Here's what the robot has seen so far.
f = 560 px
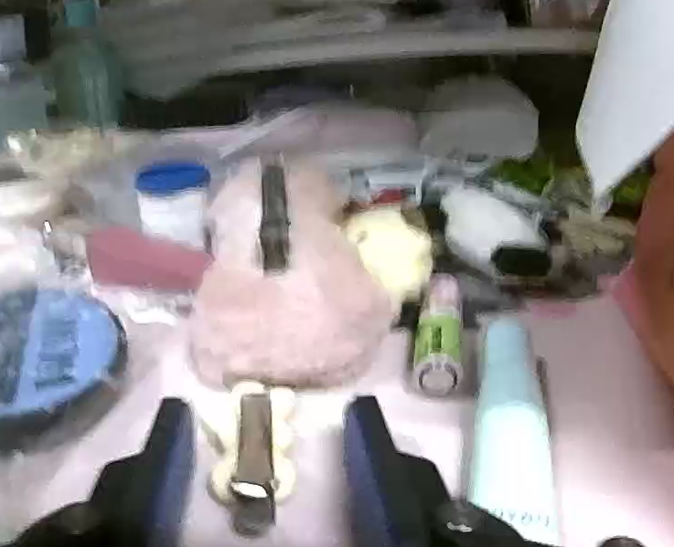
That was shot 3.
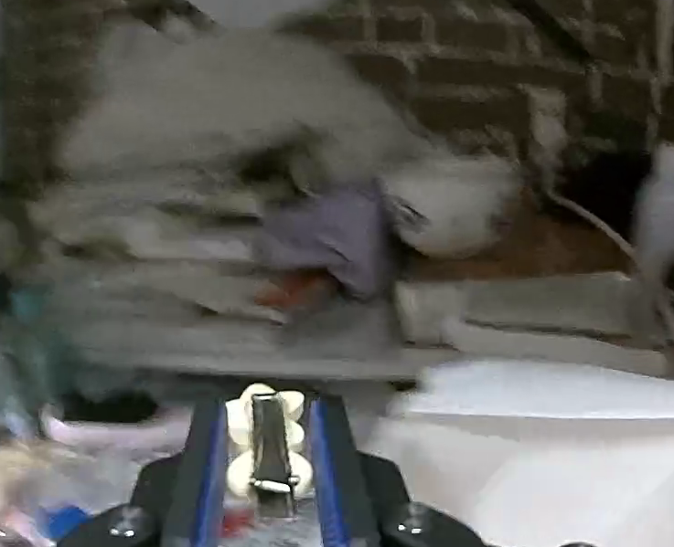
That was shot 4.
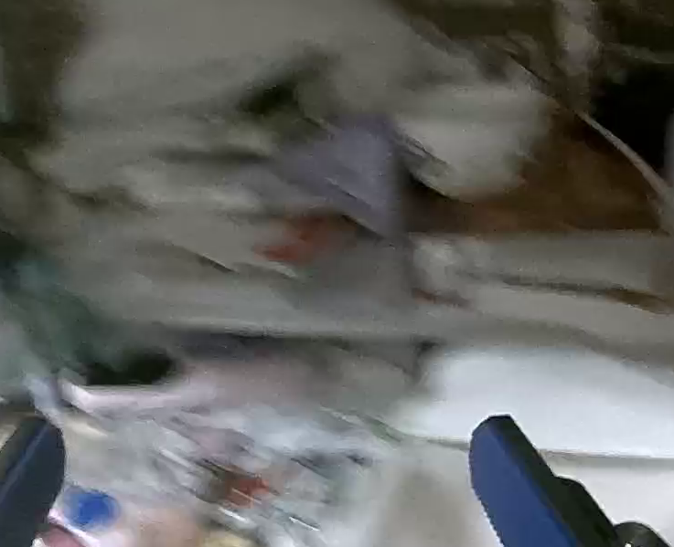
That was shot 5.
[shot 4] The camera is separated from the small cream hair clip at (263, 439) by 12.0 cm.
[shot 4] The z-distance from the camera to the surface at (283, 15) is 66.3 cm.
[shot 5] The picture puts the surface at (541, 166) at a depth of 38.8 cm.
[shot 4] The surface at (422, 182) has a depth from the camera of 39.0 cm.
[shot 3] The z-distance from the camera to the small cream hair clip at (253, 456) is 11.5 cm.
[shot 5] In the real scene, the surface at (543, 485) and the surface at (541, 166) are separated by 34.2 cm, point to point.
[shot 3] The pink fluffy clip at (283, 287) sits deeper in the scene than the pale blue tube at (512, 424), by 2.1 cm.
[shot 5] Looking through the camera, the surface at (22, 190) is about 58.5 cm away.
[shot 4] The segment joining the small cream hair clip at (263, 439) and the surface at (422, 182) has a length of 29.8 cm.
